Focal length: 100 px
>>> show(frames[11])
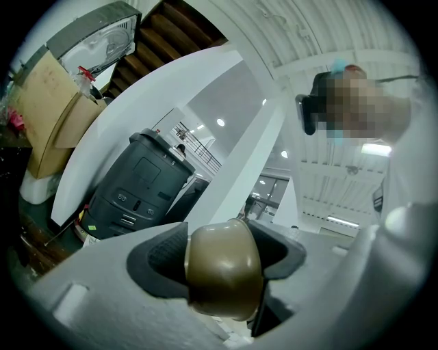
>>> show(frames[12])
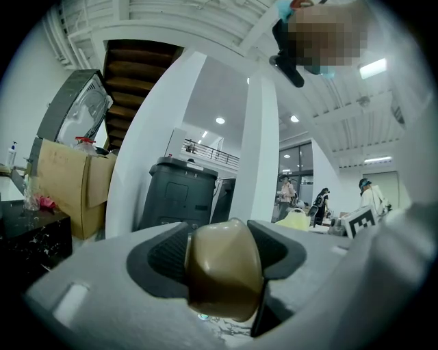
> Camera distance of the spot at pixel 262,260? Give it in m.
0.06 m
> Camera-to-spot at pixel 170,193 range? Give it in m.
0.69 m
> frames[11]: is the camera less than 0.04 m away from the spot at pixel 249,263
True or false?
false
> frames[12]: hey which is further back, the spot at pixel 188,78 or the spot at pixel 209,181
the spot at pixel 188,78
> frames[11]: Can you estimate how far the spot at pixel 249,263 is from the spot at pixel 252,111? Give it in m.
4.54 m
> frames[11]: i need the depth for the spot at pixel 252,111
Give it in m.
3.62 m
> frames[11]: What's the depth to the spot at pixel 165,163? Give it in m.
0.69 m
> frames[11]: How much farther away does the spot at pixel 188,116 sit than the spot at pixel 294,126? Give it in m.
4.21 m
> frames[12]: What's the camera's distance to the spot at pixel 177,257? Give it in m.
0.06 m
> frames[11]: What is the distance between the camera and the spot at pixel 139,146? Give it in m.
0.57 m
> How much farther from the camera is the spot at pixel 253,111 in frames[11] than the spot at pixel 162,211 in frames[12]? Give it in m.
2.97 m
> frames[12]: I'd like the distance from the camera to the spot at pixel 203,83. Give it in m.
3.14 m
